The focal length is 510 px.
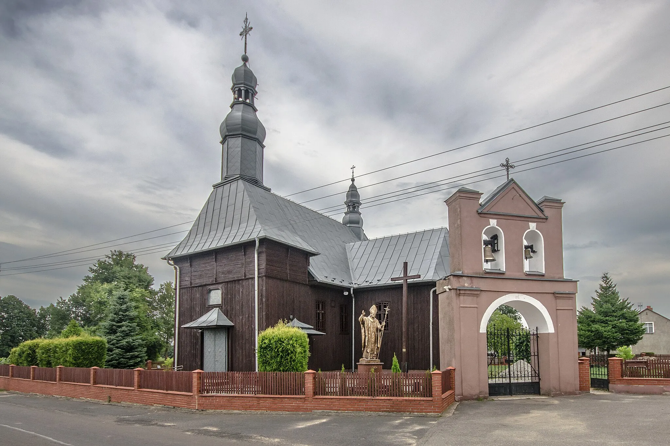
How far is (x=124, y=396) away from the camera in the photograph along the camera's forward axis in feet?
53.5

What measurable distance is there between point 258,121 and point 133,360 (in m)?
12.4

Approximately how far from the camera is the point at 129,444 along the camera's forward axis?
9.99 m

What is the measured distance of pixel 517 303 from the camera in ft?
52.3

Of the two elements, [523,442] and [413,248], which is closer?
[523,442]

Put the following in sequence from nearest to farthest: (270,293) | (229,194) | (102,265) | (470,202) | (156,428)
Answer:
1. (156,428)
2. (470,202)
3. (270,293)
4. (229,194)
5. (102,265)

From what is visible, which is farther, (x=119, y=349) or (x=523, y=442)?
(x=119, y=349)

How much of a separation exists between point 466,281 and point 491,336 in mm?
2248

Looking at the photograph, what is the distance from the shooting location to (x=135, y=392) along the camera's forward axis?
15922 mm

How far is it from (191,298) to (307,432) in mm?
11933

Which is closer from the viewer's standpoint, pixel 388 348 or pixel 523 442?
pixel 523 442

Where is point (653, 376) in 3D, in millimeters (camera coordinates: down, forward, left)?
(4793, 15750, -9938)

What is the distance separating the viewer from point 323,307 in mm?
22531

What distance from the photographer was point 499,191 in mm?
15602

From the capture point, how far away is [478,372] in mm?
14422

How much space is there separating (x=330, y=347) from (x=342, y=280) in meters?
3.16

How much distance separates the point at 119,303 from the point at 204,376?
921cm

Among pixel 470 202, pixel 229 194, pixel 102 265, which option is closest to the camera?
pixel 470 202

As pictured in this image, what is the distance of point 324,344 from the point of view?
2178 cm

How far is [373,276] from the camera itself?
2405cm

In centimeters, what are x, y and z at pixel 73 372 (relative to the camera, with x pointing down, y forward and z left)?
(550, 1858, 960)

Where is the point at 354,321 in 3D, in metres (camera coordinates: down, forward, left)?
(4.60, 23.69, -0.90)

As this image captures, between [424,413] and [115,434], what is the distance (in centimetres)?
716
